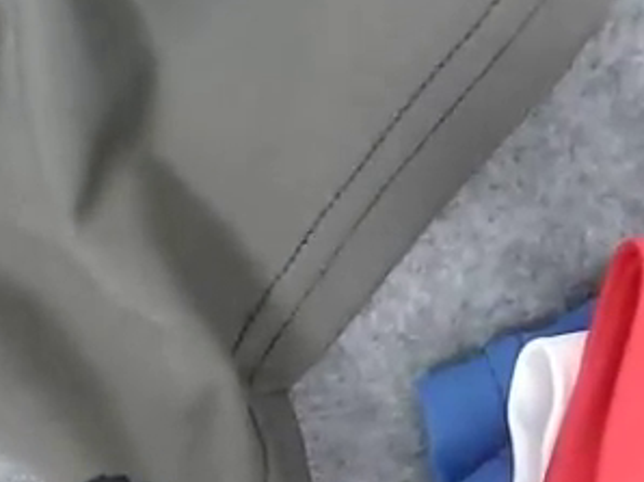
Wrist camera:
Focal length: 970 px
depth of the surface at (368, 323): 0.22 m
the surface at (480, 314) distance from viewpoint: 0.22 m
depth of the surface at (567, 197): 0.22 m
the surface at (463, 167) distance from lens: 0.21 m
depth to the surface at (502, 476): 0.21 m
the surface at (102, 405) depth: 0.21 m
